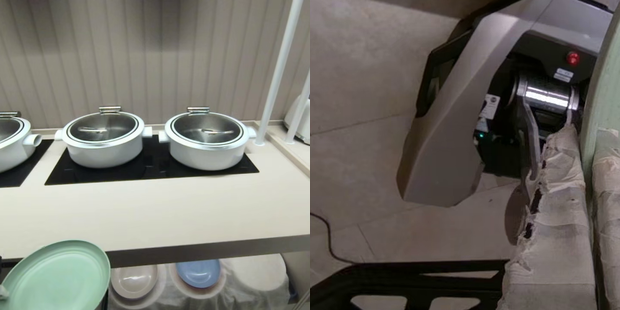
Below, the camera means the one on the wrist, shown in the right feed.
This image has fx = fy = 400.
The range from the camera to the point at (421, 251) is 57 inches.
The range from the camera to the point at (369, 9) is 40 inches.
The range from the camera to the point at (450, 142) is 37 inches.
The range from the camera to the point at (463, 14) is 41 inches.
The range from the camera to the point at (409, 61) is 43 inches.
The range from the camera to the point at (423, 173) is 39 inches.
